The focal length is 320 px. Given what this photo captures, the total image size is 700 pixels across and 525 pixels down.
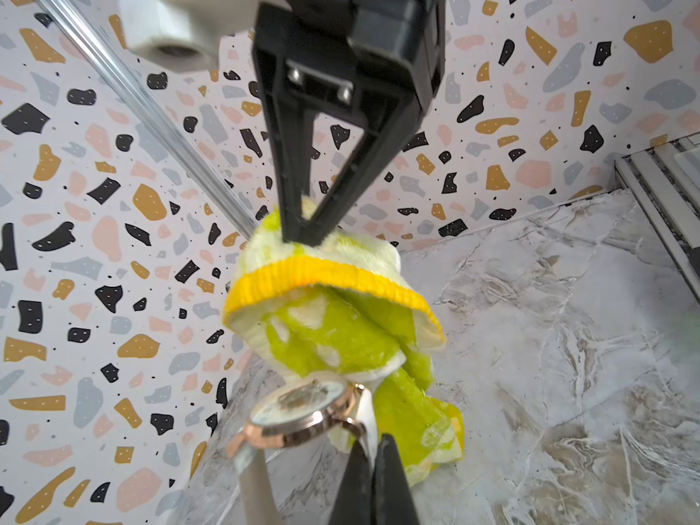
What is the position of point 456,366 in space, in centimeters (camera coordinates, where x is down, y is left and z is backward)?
(13.2, -14.4, -42.1)

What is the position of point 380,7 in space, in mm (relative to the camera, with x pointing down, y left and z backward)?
(-66, -9, -91)

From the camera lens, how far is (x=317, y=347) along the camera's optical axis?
0.17m

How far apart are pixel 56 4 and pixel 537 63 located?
76.5 cm

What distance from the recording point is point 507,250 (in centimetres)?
51.4

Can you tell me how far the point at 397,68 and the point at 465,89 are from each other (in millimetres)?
493

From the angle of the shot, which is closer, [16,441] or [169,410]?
[16,441]

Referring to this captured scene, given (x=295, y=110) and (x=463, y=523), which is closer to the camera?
(x=295, y=110)

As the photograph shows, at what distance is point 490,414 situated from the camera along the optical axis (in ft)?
1.18

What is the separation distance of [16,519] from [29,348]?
19.6 centimetres

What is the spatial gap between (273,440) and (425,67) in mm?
116

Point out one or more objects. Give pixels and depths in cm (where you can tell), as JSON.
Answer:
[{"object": "white dial", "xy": [305, 403]}, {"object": "cloth", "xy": [344, 332], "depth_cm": 16.3}]

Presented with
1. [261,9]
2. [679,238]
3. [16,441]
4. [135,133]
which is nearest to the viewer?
[261,9]

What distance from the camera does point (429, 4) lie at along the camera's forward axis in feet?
0.29

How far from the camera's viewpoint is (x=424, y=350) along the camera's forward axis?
0.18 meters

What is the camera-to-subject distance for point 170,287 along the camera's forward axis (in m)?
0.63

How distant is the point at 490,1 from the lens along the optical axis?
17.30 inches

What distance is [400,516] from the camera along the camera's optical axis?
63 mm
